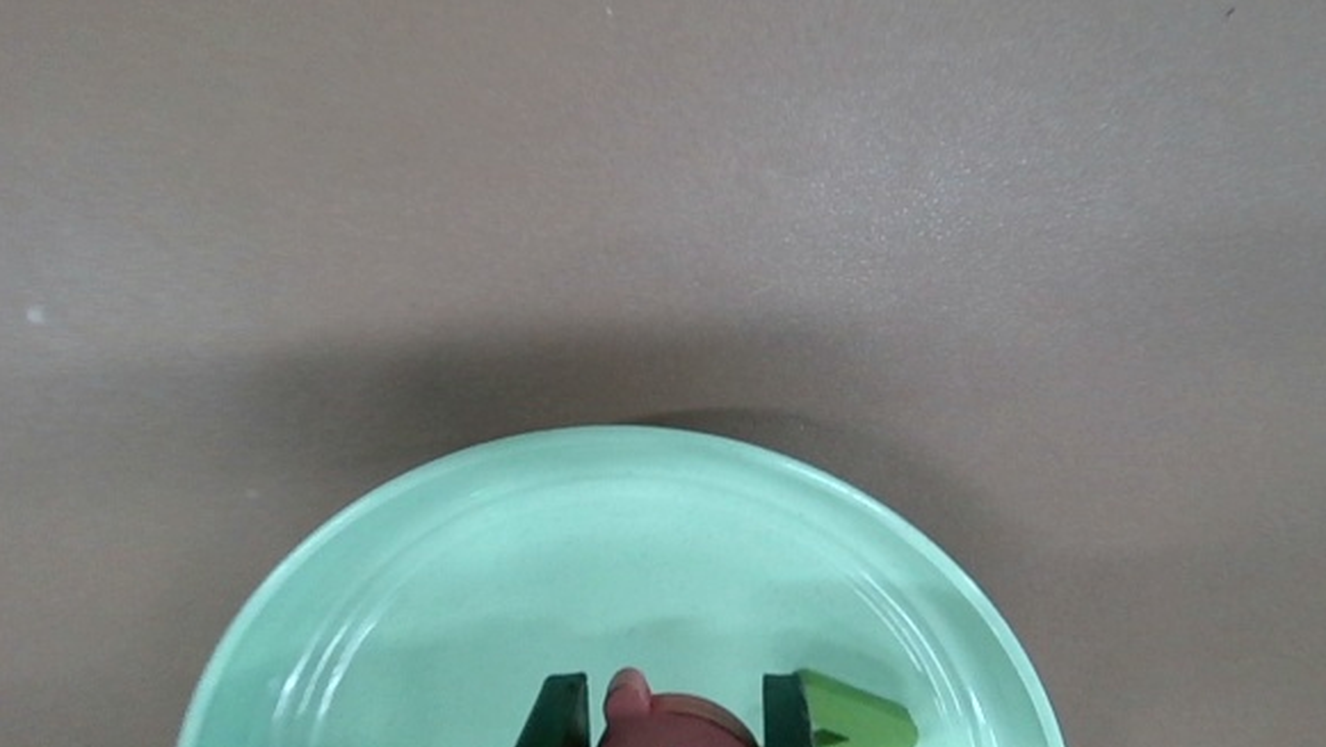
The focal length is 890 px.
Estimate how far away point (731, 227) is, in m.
0.20
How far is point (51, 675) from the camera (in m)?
0.21
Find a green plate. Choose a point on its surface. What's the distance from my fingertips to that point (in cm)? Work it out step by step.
Where the fingertips would meet: at (673, 723), depth ≈ 16.4 cm
Green plate: at (708, 563), depth ≈ 20.6 cm
Forward = object depth − fingertip depth = 20.6 − 16.4 = 4.2 cm
Right of the fingertips ≈ 0.6 cm
Down from the fingertips ≈ -2.2 cm
Total distance = √(forward² + right² + down²) = √(4.2² + 0.6² + (-2.2)²) = 4.8 cm
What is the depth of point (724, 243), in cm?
20.3
